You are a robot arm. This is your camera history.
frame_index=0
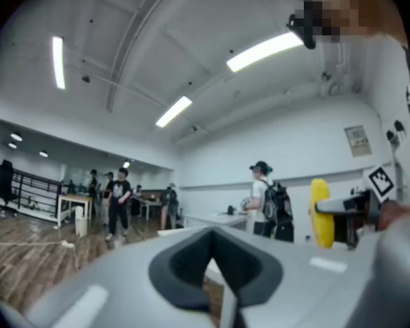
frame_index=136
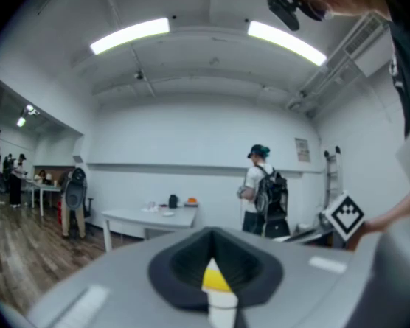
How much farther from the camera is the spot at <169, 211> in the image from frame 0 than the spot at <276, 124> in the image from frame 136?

0.79 m.

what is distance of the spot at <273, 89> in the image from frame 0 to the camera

1.83 m.

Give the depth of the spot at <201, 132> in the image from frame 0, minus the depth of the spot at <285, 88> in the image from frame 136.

1.71 m.

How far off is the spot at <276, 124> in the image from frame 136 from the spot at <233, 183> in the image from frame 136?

1.62 m.

